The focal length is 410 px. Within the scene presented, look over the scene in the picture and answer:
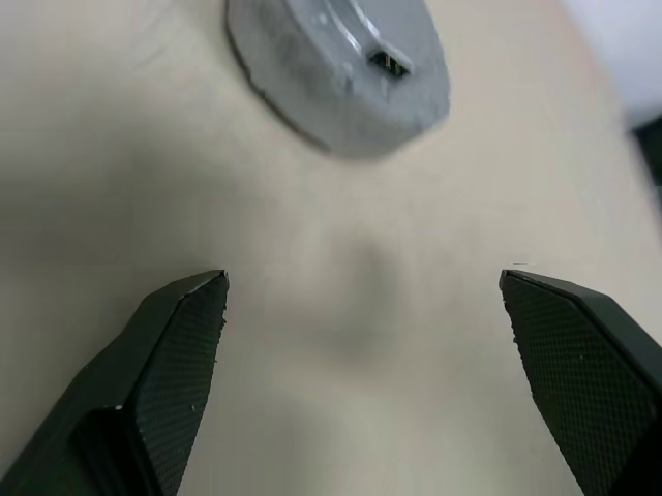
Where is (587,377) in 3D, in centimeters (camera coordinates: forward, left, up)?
(6.9, -4.4, -2.2)

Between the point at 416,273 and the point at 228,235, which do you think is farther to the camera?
the point at 416,273

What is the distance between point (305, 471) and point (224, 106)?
0.323 feet

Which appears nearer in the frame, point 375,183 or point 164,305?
point 164,305

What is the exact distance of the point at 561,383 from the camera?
77 millimetres

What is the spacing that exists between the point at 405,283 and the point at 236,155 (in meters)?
0.073

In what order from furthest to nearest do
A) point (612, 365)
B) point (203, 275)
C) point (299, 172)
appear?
point (299, 172)
point (203, 275)
point (612, 365)

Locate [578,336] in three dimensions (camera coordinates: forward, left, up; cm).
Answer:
(7.1, -4.3, -1.5)

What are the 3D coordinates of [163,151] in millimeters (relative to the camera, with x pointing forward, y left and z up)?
(101, 41, 24)

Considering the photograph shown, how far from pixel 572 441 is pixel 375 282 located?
74 mm

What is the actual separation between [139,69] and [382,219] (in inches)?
3.50

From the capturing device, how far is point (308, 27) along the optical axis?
0.105 metres

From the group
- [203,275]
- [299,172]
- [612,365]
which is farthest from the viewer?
[299,172]

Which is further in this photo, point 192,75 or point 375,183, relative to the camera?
point 375,183

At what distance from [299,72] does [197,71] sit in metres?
0.029

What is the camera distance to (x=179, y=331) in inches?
2.75

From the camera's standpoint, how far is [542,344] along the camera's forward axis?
8.4 cm

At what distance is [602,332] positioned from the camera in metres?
0.066

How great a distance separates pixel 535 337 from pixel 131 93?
0.111 m

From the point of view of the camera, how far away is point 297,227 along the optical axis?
122 millimetres

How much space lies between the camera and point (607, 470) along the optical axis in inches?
2.56

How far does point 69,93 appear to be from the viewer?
0.300 feet

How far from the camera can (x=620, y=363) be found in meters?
0.061
